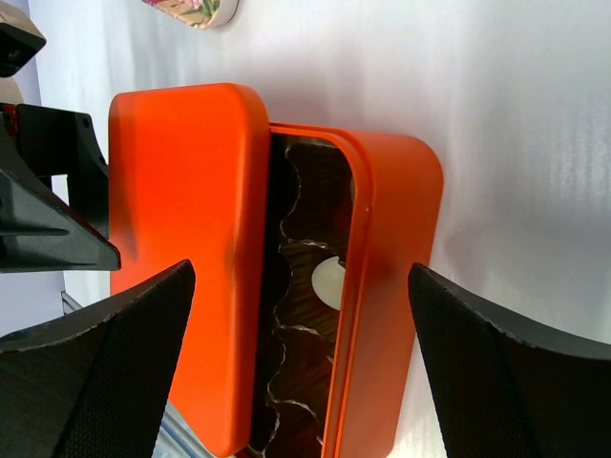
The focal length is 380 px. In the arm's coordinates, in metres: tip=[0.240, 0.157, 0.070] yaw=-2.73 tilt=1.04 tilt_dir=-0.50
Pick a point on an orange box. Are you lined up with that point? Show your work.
Orange box: pixel (198, 153)
Where the gripper would land if lowered straight down: (339, 264)
Error right in the picture ≈ -0.048 m
Error up in the picture ≈ 0.049 m
Picture right, in the arm's axes = (cos(yaw), sin(yaw)) = (cos(-2.73), sin(-2.73)) = (-0.916, -0.400)
Picture up, in the arm's axes = (-sin(yaw), cos(yaw)) = (0.400, -0.916)
Move = error right × picture right + error up × picture up = -0.048 × (-0.916, -0.400) + 0.049 × (0.400, -0.916) = (0.064, -0.026) m
New position = tip + move = (0.240, 0.157) + (0.064, -0.026) = (0.304, 0.131) m
Distance to move = √(0.064² + (-0.026)²) = 0.069 m
Lined up (within 0.02 m)? 0.069 ≥ 0.02, so no
